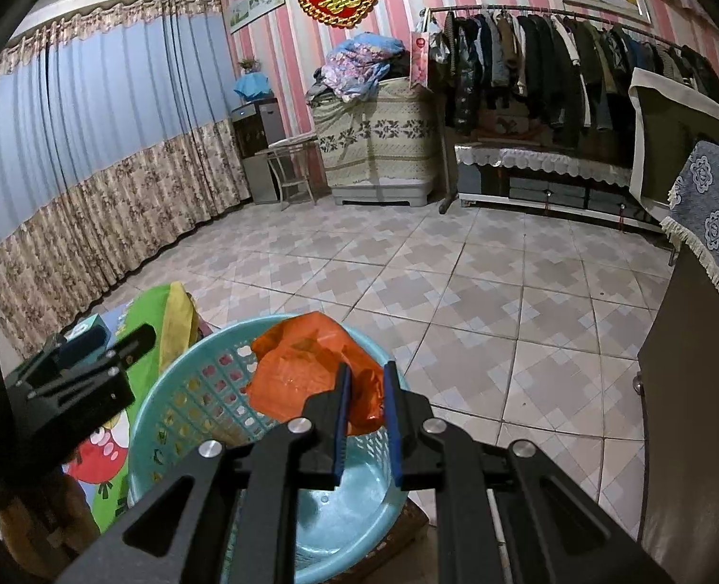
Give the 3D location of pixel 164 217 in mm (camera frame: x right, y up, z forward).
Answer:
(-1744, 669, 2148)

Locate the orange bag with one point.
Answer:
(307, 367)

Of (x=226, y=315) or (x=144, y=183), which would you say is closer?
(x=226, y=315)

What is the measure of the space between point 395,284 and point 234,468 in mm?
1128

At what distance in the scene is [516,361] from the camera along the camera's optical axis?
75.2 centimetres

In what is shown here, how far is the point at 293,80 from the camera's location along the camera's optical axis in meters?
2.106

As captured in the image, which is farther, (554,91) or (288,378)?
(554,91)

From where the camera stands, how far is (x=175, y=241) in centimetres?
228.8

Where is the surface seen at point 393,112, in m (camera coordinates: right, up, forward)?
(0.198, 1.088, 1.534)

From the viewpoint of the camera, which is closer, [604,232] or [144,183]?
[604,232]

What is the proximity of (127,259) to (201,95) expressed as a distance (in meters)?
1.666

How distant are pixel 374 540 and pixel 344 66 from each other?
2.014 metres

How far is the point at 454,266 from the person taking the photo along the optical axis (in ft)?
3.975

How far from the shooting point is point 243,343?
0.941 feet

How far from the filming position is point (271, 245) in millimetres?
1746

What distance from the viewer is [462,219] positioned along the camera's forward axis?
5.269ft

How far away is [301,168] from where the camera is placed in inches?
94.58

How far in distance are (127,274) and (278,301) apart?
193.9 cm
